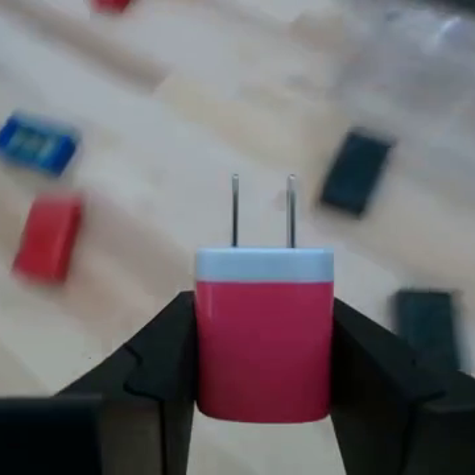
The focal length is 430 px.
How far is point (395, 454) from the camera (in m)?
0.065
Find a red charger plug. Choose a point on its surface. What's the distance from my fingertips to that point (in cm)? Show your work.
Where the fingertips would meet: at (258, 313), depth ~ 10.9 cm
Red charger plug: at (265, 329), depth ~ 8.4 cm
Ahead = object depth - fingertip depth = 8.4 - 10.9 = -2.5 cm
Right of the fingertips ~ -0.1 cm
Down from the fingertips ~ -0.1 cm
Total distance = sqrt(ahead**2 + right**2 + down**2) = sqrt((-2.5)**2 + (-0.1)**2 + (-0.1)**2) = 2.5 cm
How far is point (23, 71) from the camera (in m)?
0.405
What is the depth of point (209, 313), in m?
0.087
